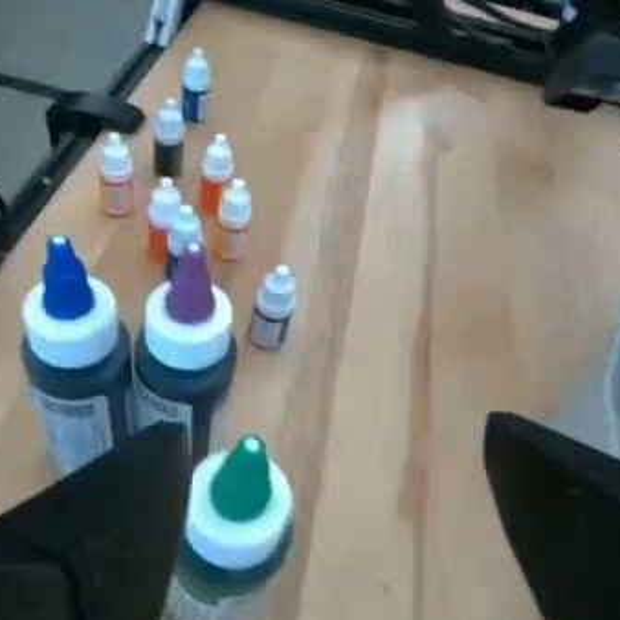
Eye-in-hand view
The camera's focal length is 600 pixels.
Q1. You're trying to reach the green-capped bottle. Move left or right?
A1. left

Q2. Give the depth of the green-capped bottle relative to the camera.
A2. approx. 14.6 centimetres

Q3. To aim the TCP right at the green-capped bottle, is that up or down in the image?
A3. down

